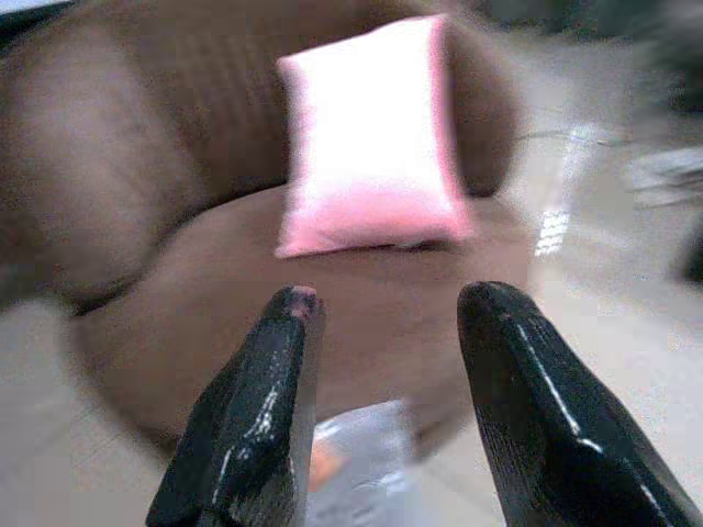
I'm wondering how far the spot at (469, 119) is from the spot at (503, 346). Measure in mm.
About 771 millimetres.

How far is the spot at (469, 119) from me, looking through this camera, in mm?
778 millimetres or so.

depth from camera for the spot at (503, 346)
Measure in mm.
That's 75 millimetres.

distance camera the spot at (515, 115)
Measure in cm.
Looks like 78.0 centimetres.

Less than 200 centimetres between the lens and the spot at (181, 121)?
Yes

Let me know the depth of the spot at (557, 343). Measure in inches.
Estimated at 2.8 inches.

